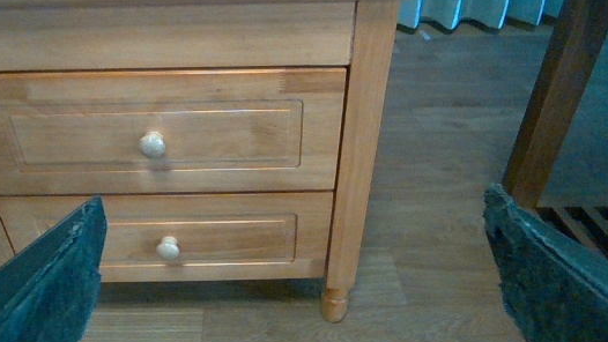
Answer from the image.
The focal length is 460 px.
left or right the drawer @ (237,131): left
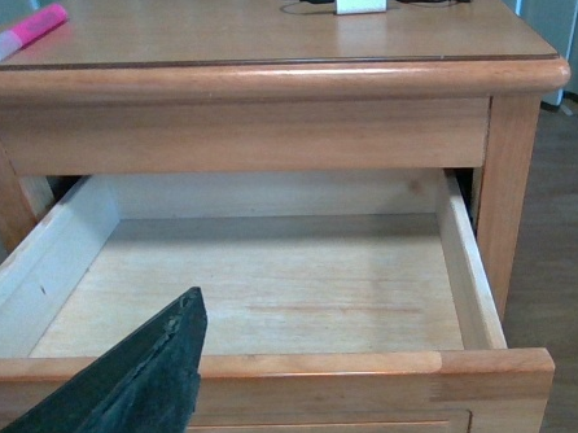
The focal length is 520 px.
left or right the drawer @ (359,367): left
